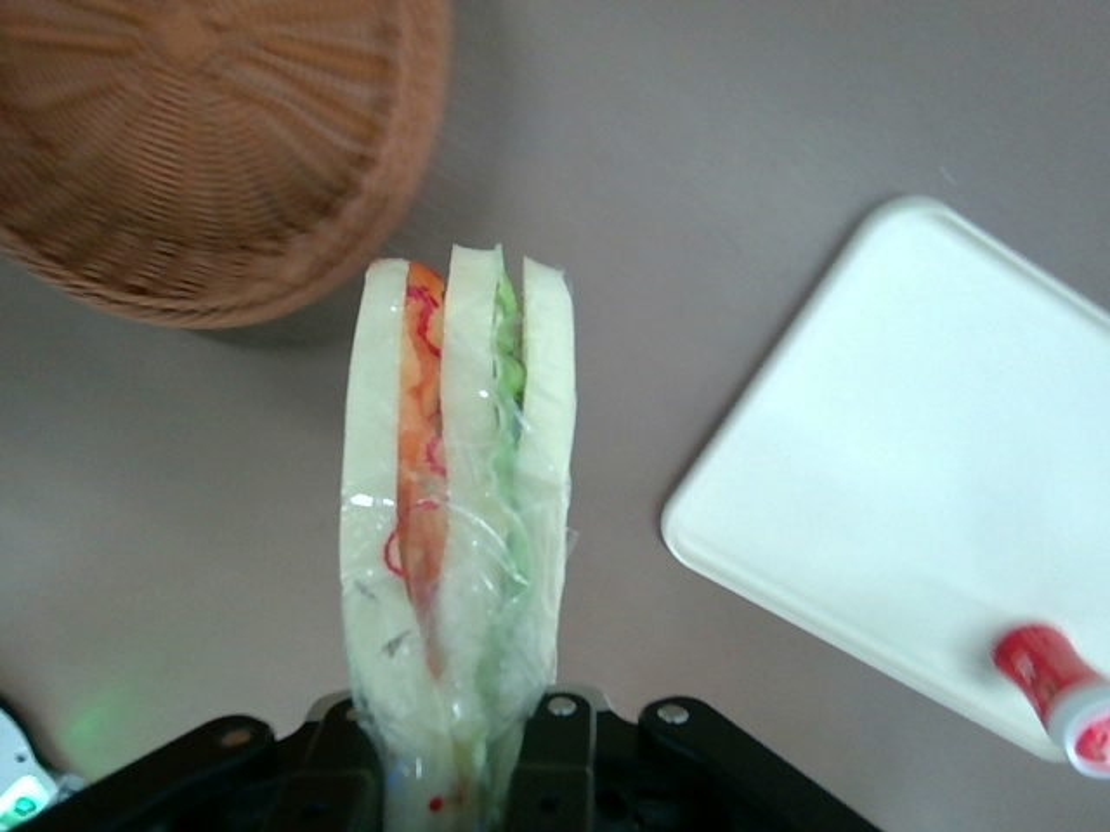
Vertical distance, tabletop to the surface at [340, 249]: 5.2 centimeters
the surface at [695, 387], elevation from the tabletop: 0.0 centimeters
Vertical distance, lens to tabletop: 41.2 centimeters
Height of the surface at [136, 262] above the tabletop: 3.3 centimeters
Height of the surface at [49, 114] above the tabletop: 1.7 centimeters
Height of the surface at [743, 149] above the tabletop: 0.0 centimeters
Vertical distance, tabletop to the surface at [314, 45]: 1.6 centimeters
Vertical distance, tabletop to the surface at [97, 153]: 1.5 centimeters
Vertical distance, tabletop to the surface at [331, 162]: 1.6 centimeters
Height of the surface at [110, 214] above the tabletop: 1.7 centimeters
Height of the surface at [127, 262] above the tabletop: 3.4 centimeters
